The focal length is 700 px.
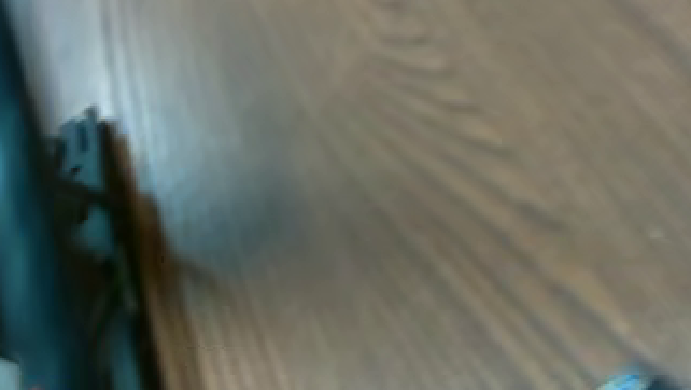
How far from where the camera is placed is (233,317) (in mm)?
351

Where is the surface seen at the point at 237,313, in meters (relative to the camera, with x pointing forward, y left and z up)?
(0.351, 0.054, -0.059)

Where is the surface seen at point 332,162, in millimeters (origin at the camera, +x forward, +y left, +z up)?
(374, 7, 17)

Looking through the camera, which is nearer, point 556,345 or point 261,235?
point 556,345

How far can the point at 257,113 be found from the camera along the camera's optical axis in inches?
16.53

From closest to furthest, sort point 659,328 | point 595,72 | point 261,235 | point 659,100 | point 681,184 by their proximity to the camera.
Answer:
point 659,328
point 681,184
point 659,100
point 595,72
point 261,235

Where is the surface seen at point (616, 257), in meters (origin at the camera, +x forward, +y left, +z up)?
(0.282, -0.111, -0.026)

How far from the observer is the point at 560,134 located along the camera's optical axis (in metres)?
0.322

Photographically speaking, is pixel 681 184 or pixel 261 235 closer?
pixel 681 184

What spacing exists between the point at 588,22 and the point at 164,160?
25.7 centimetres

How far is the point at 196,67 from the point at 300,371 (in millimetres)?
236

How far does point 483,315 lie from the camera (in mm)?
294

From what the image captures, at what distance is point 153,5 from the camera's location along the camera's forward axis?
532 millimetres

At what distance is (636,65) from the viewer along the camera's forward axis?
323mm

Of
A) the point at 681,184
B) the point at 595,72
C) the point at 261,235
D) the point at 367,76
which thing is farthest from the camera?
the point at 367,76

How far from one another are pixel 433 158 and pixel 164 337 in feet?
0.547

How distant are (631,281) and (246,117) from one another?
242 mm

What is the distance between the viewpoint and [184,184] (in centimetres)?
41.7

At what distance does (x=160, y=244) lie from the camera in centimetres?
40.0

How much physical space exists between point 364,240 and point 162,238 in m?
0.129

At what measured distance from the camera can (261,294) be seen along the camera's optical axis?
0.351 metres

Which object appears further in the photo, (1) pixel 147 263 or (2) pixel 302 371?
(1) pixel 147 263

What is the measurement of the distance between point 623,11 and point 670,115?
6.7 centimetres
